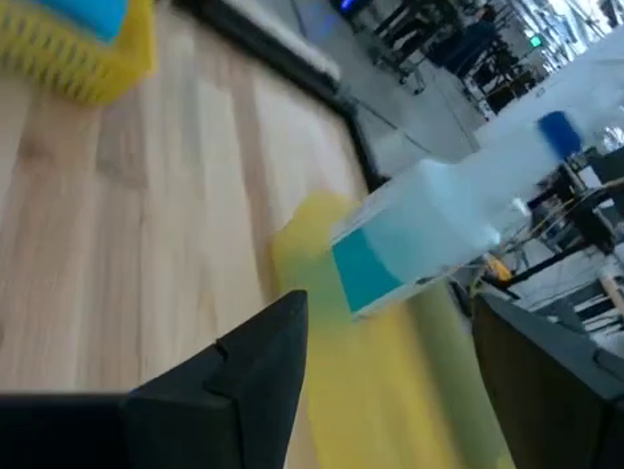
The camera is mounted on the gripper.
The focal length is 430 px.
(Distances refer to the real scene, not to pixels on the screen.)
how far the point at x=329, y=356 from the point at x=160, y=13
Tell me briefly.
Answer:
approx 15.8in
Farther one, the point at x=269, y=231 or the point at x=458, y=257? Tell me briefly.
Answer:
The point at x=269, y=231 is farther.
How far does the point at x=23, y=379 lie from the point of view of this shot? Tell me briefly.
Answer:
8.6in from the camera.
